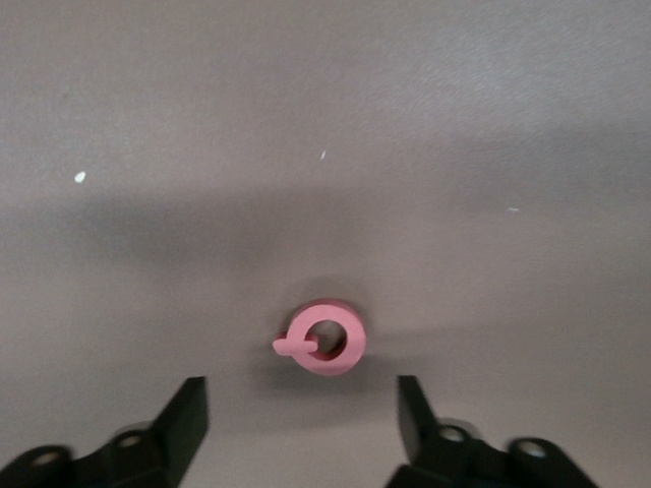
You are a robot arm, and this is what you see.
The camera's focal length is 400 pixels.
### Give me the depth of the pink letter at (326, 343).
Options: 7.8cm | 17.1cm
17.1cm

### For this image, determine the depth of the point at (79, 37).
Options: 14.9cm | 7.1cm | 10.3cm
14.9cm

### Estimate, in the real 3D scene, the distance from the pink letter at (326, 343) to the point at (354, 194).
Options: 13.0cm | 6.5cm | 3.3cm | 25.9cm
6.5cm

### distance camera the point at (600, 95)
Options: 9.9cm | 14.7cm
14.7cm

